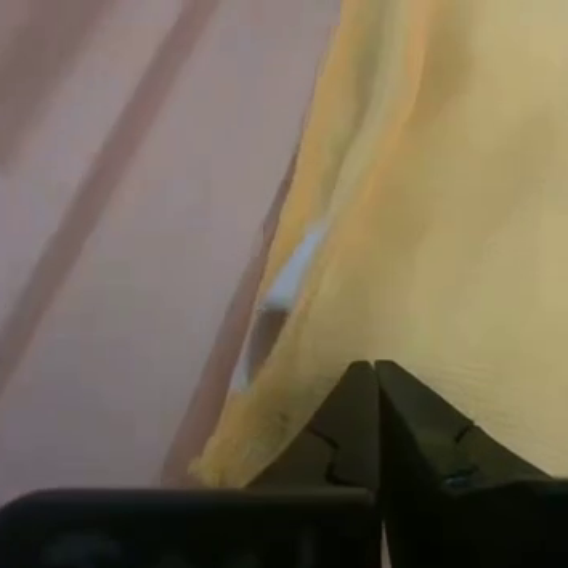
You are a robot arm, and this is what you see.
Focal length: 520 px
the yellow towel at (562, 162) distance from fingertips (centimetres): 8.2
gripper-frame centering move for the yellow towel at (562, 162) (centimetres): right 5.5, then up 3.9
